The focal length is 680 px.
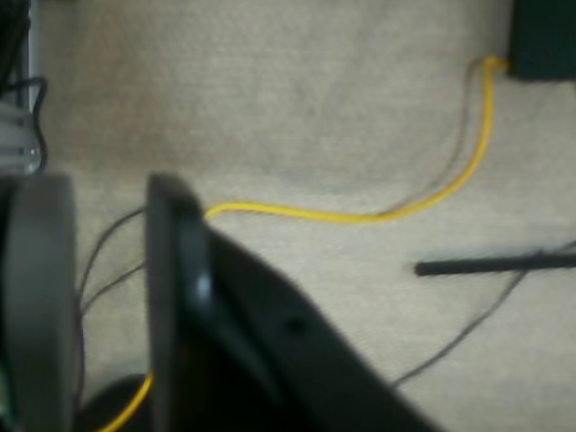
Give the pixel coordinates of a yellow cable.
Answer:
(445,193)

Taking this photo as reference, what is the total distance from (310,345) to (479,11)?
0.87m

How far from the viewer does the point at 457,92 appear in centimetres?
89.5

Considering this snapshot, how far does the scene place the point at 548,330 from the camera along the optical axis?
3.135 ft

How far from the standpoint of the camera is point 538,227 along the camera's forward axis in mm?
938

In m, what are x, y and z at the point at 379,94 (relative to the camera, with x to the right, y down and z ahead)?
(0.099, -0.141, 0.873)

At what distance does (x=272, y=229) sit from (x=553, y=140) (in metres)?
0.35

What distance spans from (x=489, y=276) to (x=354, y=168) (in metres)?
0.22

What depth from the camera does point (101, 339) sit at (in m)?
0.83

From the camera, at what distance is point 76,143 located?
79.4 cm

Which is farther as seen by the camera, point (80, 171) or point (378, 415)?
point (80, 171)

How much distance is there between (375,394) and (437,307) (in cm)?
86.8

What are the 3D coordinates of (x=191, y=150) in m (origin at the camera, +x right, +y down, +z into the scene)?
(-0.118, -0.079, 0.828)

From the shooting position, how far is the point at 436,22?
2.885ft

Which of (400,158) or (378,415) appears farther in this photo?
(400,158)

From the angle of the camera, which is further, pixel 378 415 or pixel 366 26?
pixel 366 26

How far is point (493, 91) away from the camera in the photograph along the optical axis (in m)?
0.91

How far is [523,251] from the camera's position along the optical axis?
3.072 ft
